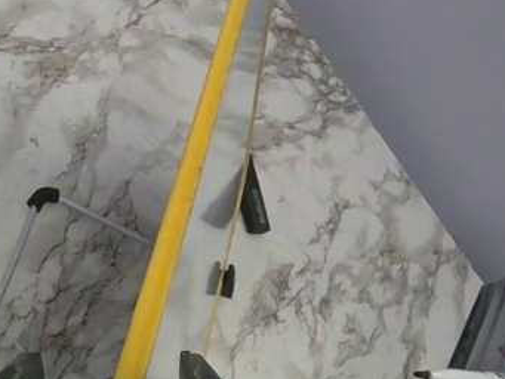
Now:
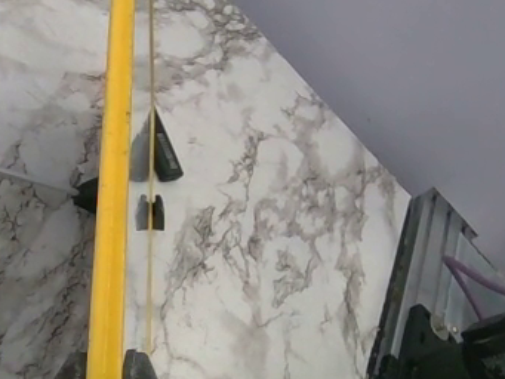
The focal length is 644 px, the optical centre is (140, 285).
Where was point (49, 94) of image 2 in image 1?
[162, 139]
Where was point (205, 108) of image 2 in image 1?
[298, 171]
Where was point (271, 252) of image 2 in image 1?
[340, 315]
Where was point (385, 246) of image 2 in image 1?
[451, 327]
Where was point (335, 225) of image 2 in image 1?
[404, 299]
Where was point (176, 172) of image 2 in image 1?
[264, 227]
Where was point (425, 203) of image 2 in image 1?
[497, 292]
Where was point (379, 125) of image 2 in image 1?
[462, 209]
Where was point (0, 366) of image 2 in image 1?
[85, 376]
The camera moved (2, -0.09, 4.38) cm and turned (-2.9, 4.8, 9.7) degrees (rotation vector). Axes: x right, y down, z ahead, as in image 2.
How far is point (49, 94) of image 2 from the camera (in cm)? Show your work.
In image 1: (162, 139)
Lens distortion: small
With the camera's turn undone = (162, 139) rotated by (2.9, -4.8, -9.7) degrees = (80, 107)
Parallax in x = 80 - 49 = 31 px
Pixels from centre = 80 - 140 = -60 px
Depth = (focal length · move right - pixels from centre · move ahead) / parallax = (644 · 2 - (-60) · 4.38) / 31 = (1288 - (-262.8)) / 31 = 1550.8 / 31 = 50.0 cm
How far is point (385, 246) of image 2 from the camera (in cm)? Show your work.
In image 1: (451, 327)
Lens distortion: small
With the camera's turn undone = (451, 327) rotated by (2.9, -4.8, -9.7) degrees = (387, 247)
Parallax in x = 387 - 385 = 2 px, too small to triangulate
Depth by eye ≈ 70.3 cm
